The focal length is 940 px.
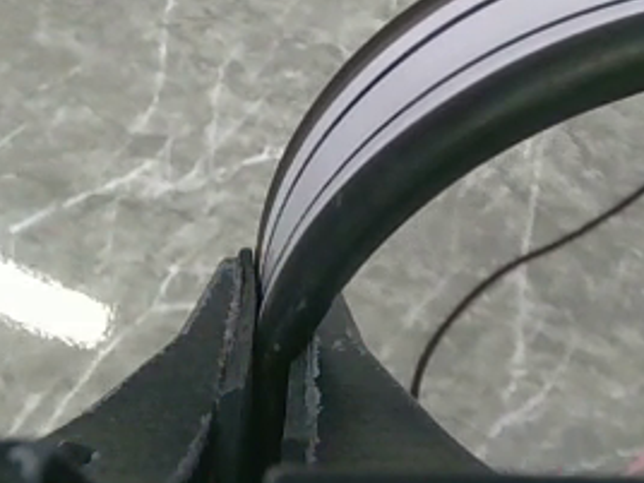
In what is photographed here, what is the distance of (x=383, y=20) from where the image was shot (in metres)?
0.563

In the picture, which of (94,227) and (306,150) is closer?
(306,150)

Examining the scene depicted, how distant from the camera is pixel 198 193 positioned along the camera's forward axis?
51.8 cm

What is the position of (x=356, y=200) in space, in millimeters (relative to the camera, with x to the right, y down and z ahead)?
(4, -5, 102)

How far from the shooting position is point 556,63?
9.3cm

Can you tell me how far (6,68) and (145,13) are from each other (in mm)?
83

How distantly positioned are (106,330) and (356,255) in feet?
1.340

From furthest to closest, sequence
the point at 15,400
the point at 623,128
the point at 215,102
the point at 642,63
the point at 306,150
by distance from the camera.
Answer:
the point at 623,128, the point at 215,102, the point at 15,400, the point at 306,150, the point at 642,63

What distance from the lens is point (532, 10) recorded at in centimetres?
10.0

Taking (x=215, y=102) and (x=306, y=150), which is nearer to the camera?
(x=306, y=150)

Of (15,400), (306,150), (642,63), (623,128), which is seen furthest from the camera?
(623,128)

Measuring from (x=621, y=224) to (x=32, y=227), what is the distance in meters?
0.346

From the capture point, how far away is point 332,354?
109mm

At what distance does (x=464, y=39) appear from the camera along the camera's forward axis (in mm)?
103

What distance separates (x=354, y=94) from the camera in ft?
0.369

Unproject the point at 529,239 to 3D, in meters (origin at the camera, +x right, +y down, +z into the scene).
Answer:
(0.124, -0.002, 0.561)

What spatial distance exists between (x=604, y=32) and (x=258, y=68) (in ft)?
1.500

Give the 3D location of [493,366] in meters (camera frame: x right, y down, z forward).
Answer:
(0.098, 0.071, 0.542)

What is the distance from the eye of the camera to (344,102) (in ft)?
0.374

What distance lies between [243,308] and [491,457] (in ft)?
1.426

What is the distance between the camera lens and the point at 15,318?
48.4cm

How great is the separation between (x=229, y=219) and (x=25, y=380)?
0.134 metres

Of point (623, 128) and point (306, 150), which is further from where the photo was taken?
point (623, 128)
